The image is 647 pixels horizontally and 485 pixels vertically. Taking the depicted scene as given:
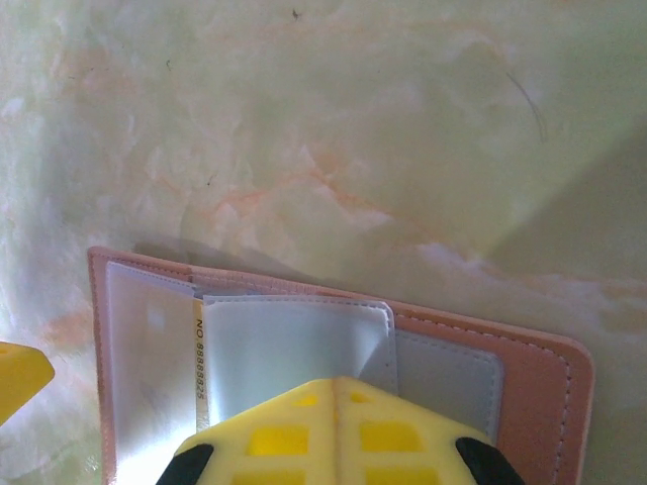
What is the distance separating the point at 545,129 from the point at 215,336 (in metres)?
0.094

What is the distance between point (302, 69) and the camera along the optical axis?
3.89 inches

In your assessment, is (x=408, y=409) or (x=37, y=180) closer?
(x=408, y=409)

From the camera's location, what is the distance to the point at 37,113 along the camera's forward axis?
186 mm

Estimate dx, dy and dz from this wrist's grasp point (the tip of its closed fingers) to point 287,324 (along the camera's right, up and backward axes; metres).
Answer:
(-0.012, 0.016, -0.007)

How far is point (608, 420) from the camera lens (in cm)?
6.9

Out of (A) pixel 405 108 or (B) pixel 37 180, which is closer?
(A) pixel 405 108

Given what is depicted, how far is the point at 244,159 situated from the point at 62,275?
13.2 centimetres

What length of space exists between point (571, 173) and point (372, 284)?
46 millimetres

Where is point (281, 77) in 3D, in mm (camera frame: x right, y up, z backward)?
(-12, 44, -103)

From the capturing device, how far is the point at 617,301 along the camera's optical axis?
6.7cm

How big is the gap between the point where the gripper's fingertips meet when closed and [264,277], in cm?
3.7

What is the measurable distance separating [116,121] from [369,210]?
0.113m

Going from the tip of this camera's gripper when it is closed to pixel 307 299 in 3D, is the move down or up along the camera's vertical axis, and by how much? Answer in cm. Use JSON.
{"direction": "up", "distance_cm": 2.2}

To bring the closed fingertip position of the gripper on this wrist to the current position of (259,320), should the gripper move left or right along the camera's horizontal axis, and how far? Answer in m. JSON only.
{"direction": "left", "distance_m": 0.019}

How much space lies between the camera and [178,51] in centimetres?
12.5

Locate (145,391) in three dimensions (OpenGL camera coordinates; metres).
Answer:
(-0.062, -0.051, -0.134)

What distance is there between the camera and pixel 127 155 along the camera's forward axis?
146 millimetres

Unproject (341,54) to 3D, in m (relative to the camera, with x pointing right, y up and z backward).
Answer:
(0.003, 0.045, -0.092)

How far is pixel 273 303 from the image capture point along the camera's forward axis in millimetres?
102

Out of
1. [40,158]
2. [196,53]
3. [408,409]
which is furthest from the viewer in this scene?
[40,158]

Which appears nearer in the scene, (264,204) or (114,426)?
(264,204)

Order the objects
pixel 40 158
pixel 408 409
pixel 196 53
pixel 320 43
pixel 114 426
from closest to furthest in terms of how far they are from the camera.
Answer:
pixel 408 409, pixel 320 43, pixel 196 53, pixel 114 426, pixel 40 158

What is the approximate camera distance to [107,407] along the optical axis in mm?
151

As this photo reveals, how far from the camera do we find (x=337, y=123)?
0.095 meters

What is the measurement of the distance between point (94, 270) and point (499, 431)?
0.461ft

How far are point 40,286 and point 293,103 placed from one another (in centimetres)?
18.2
